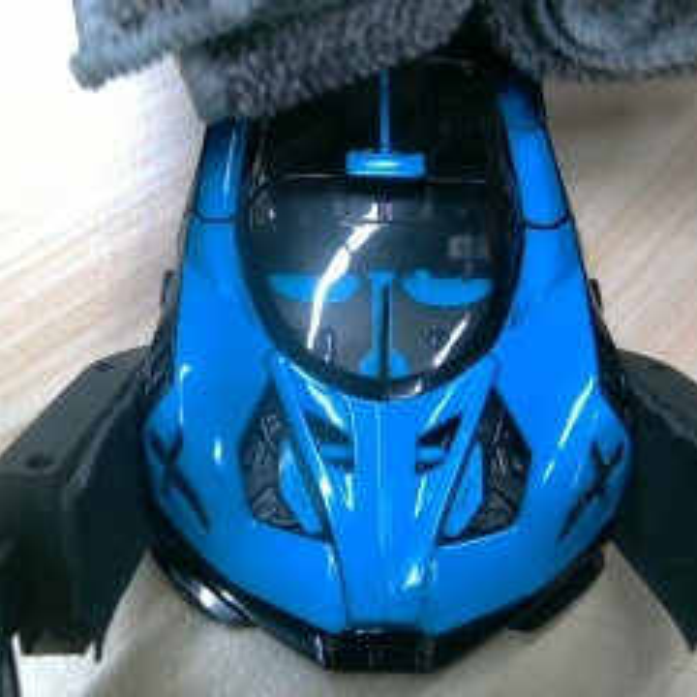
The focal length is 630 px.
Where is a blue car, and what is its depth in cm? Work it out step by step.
Location: (390, 442)
Edge pixels: (147, 446), (598, 313)
Size in the image = √((598 - 147)² + (446 - 313)²) = 470 px
Real size ≈ 6.0 cm
Depth = focal length × real size / size in the image = 630 × 6.0 / 470 = 8.0 cm
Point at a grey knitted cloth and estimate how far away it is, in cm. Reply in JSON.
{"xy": [271, 50], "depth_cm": 8.7}
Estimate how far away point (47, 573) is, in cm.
6.1
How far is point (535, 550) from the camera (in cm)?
7.1
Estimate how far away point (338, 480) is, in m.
0.073
